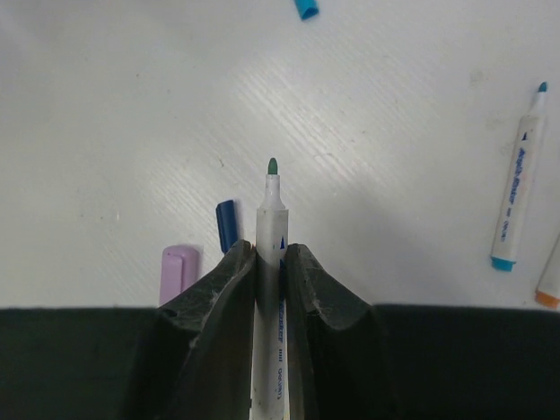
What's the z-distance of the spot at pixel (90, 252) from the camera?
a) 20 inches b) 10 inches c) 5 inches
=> b
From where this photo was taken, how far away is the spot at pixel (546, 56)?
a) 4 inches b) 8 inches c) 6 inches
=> b
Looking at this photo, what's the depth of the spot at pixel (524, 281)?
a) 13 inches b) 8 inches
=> b
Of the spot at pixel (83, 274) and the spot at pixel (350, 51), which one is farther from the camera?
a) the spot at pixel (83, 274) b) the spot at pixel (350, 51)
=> a
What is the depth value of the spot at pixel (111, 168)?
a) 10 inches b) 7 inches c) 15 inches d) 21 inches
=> a
